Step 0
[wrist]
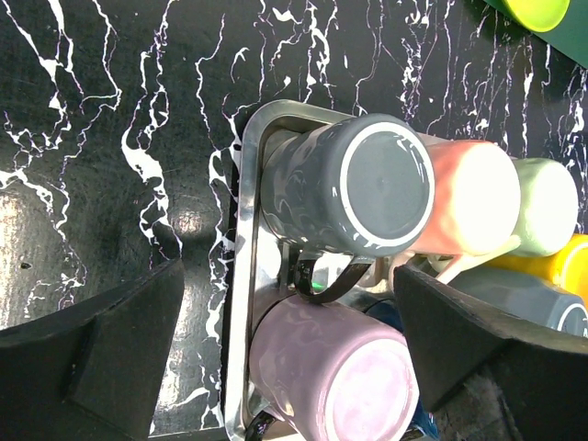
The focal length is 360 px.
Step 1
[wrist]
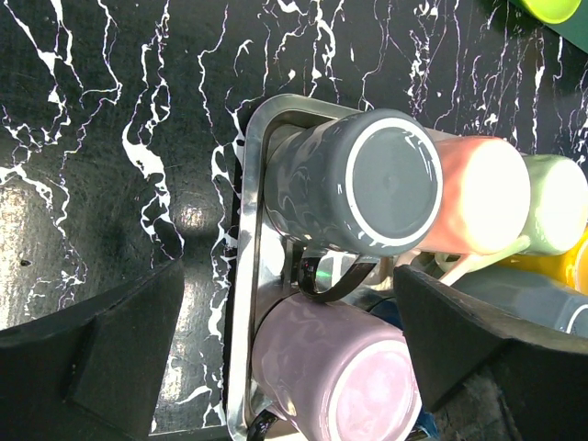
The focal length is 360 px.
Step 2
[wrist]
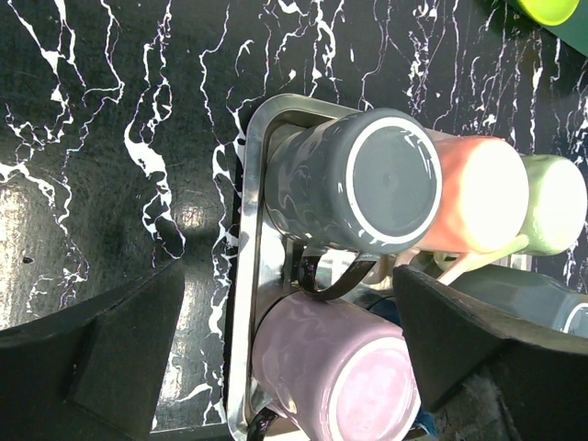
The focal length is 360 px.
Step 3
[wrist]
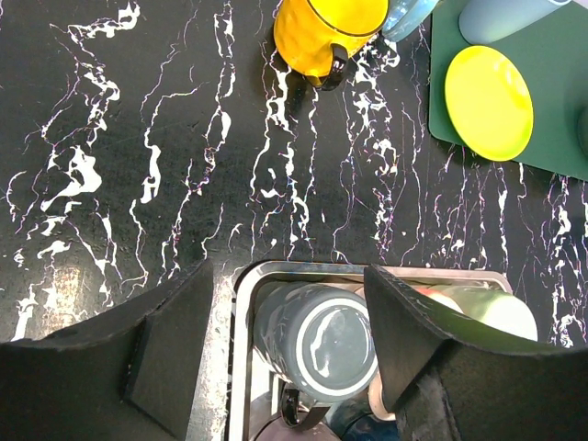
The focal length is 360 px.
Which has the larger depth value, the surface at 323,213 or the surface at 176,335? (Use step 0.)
the surface at 176,335
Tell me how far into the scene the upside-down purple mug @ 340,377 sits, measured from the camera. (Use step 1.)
18.9 centimeters.
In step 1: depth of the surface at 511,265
Close to 32.6 centimeters.
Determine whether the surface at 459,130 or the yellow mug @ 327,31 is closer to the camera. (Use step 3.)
The yellow mug @ 327,31 is closest.
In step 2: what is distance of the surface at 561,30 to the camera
That's 42.5 centimeters.
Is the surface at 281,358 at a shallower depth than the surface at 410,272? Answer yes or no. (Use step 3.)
Yes
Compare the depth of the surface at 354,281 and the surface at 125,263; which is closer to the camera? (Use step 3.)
Closer: the surface at 125,263
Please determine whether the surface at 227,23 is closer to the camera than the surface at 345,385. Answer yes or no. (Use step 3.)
No
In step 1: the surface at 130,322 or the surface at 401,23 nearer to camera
the surface at 130,322
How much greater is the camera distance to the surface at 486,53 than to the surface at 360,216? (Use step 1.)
17.4 centimeters.
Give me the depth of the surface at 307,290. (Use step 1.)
Approximately 25.1 centimeters.
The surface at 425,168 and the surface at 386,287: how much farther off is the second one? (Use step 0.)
The surface at 386,287 is 9.6 centimeters farther back.
